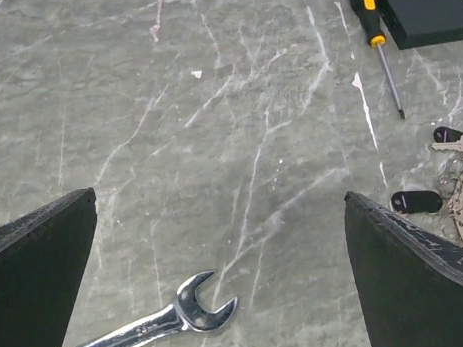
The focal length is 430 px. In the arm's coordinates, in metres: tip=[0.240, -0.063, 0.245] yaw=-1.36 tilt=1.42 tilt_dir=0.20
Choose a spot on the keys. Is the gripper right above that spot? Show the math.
Keys: at (417, 201)
Spot straight below the gripper: (205, 314)
Gap right in the image ≈ 0.198 m
Gap up in the image ≈ 0.107 m
Image right, in the arm's axes = (cos(yaw), sin(yaw)) = (cos(-1.36), sin(-1.36)) = (0.209, -0.978)
Image up, in the arm's axes = (-sin(yaw), cos(yaw)) = (0.978, 0.209)
Move = gap right * image right + gap up * image up = 0.198 * (0.209, -0.978) + 0.107 * (0.978, 0.209) = (0.146, -0.171) m
Goal = tip + move = (0.240, -0.063) + (0.146, -0.171) = (0.386, -0.234) m
Length of the move = sqrt(0.146^2 + (-0.171)^2) = 0.225 m
Lined up (within 0.02 m)? 0.225 >= 0.02, so no
